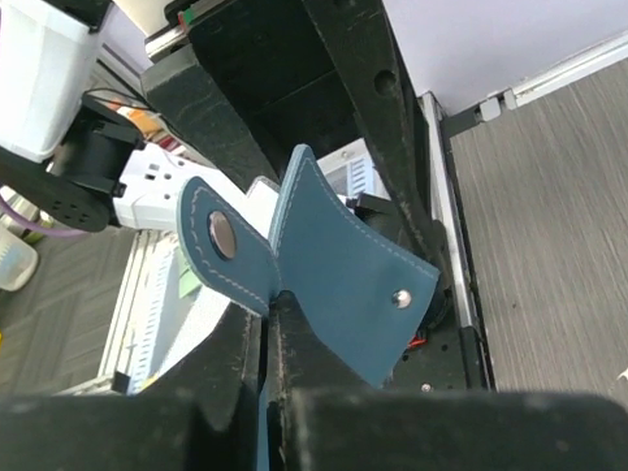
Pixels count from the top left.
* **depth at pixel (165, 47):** 18 centimeters.
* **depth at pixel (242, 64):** 19 centimeters.
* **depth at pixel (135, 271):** 95 centimeters.
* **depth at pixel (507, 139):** 62 centimeters.
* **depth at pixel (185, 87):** 18 centimeters.
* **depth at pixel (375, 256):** 18 centimeters.
